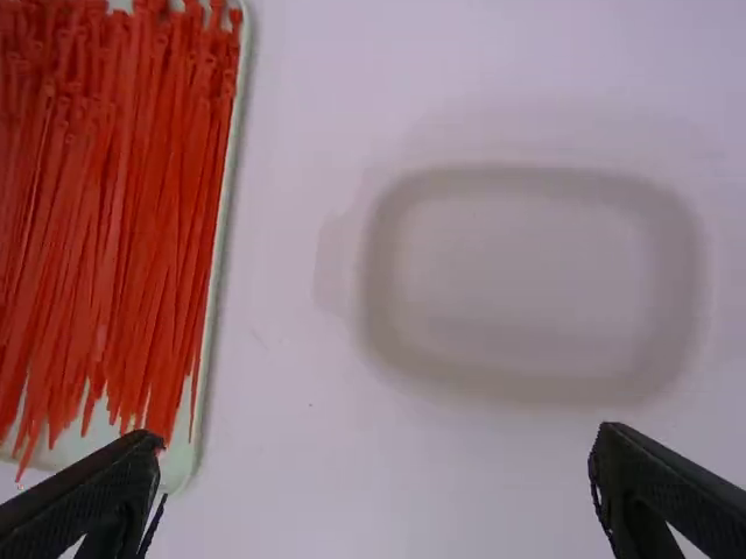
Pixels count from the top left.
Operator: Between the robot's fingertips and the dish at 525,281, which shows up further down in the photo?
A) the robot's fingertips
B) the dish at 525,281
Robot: A) the robot's fingertips
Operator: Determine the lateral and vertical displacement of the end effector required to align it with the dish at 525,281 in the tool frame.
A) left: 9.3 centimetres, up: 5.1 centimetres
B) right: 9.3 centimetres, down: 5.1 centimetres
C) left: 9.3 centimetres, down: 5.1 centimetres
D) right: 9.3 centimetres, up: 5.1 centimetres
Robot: B) right: 9.3 centimetres, down: 5.1 centimetres
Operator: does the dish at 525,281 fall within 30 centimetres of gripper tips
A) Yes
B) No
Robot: A) Yes
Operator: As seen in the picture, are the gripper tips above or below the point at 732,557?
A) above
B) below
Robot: A) above
